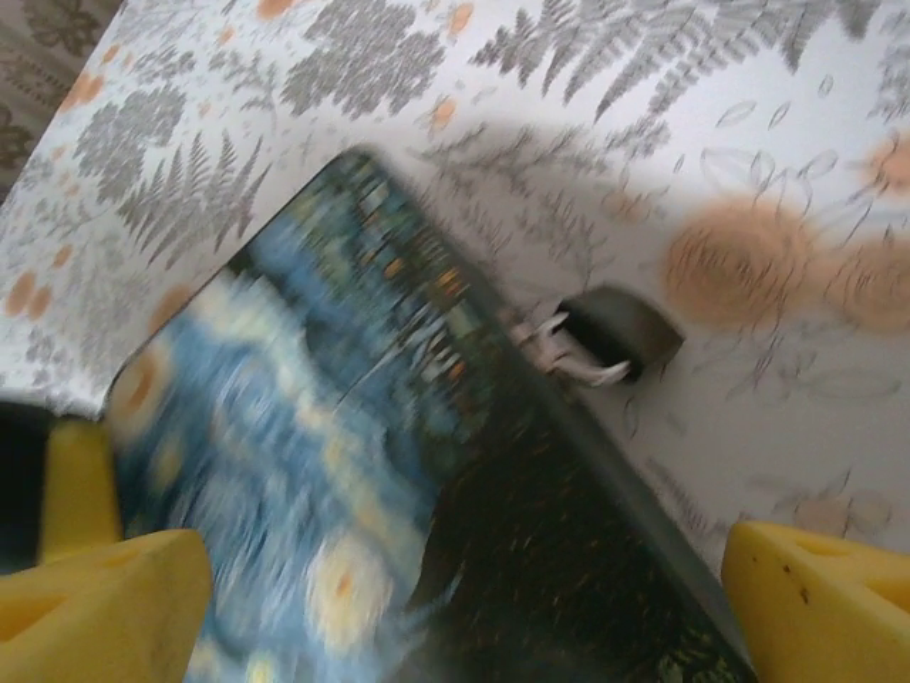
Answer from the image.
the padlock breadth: 1.3 inches.
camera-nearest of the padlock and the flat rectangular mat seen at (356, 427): The flat rectangular mat.
